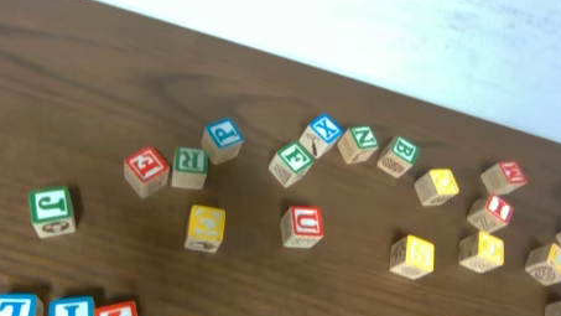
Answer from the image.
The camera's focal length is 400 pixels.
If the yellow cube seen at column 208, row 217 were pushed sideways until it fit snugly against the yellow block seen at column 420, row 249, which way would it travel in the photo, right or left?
right
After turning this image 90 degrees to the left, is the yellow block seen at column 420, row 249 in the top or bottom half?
top
